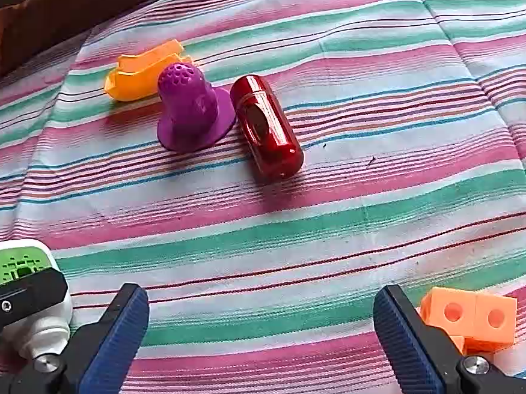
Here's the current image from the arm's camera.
[request] open gripper how much for the red capsule seen at x=264, y=125?
[reply] 2.5 cm
[request] Could you figure out which of the red capsule seen at x=264, y=125 and the striped bedcover seen at x=404, y=49 is farther away?
[reply] the striped bedcover
